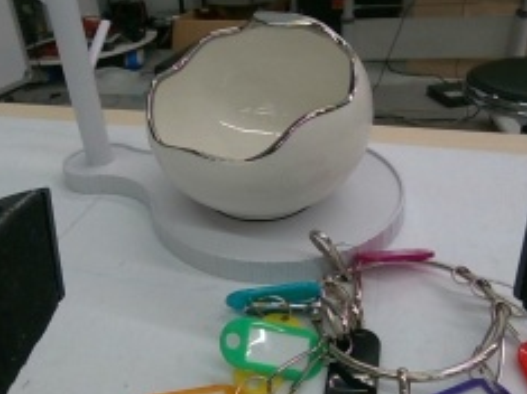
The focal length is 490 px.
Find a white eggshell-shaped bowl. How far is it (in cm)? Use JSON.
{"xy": [261, 108], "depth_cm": 33.7}
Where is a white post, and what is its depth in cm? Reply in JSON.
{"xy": [86, 86], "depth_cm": 34.9}
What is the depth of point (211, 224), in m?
0.295
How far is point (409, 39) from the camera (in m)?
2.202
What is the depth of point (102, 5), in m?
3.233
